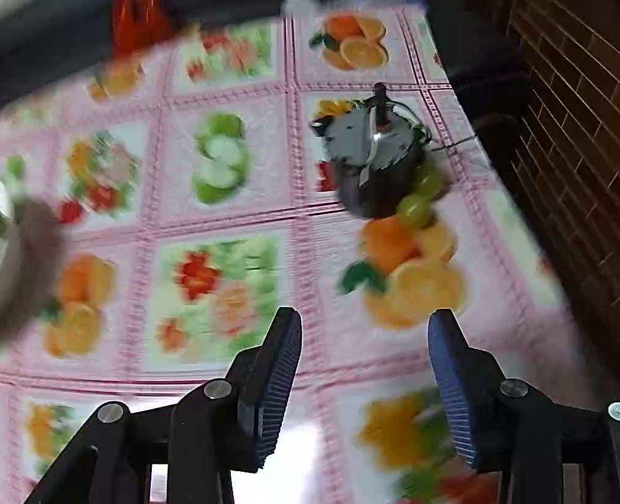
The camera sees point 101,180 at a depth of 12 inches.
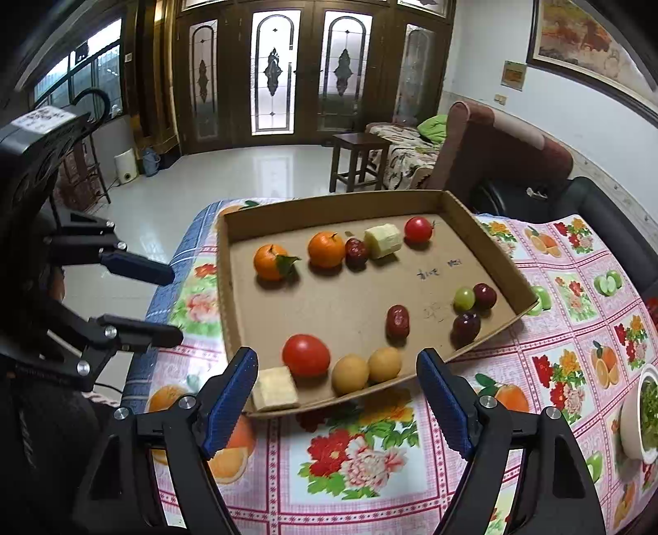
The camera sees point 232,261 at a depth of 10 inches.
